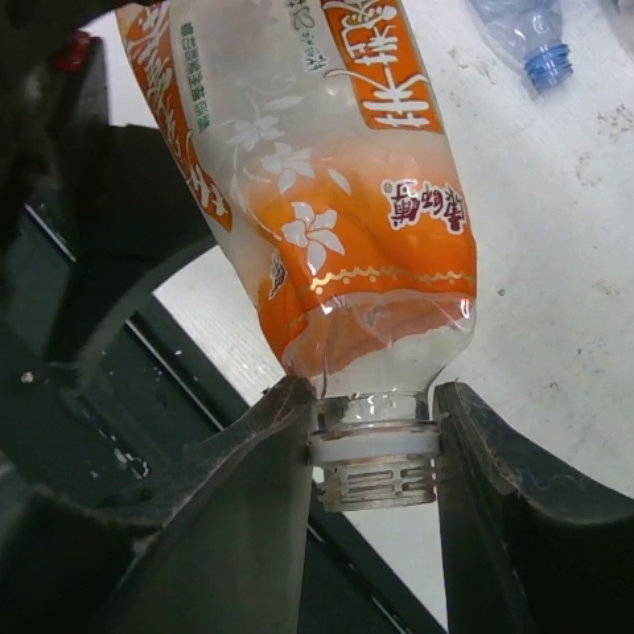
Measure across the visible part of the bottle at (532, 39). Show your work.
Physical size ≈ 5.2 cm
Endpoints: (493, 48), (561, 34)
Size in pixels = √((561 - 493)² + (48 - 34)²) = 69 px
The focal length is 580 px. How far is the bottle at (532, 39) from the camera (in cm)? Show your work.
Distance = focal length × physical size / size in pixels = 580 × 5.2 / 69 = 43.7 cm
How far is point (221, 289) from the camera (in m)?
0.424
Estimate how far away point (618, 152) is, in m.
0.426
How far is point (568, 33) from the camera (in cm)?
43.1
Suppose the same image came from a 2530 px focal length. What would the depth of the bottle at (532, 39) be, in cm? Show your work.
Distance = focal length × physical size / size in pixels = 2530 × 5.2 / 69 = 190.7 cm
